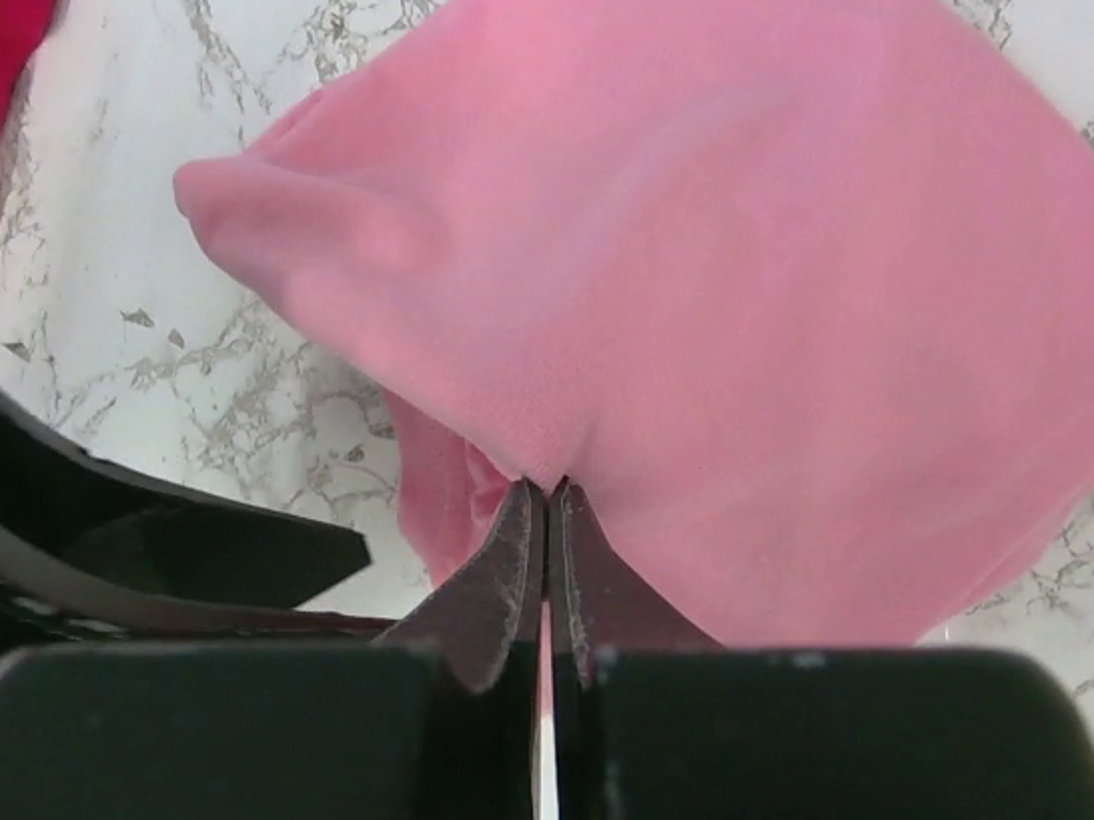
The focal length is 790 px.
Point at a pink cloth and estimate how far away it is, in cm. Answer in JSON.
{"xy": [694, 225], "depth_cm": 21.8}
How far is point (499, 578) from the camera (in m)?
0.097
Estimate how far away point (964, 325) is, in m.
0.219
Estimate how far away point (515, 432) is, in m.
0.179
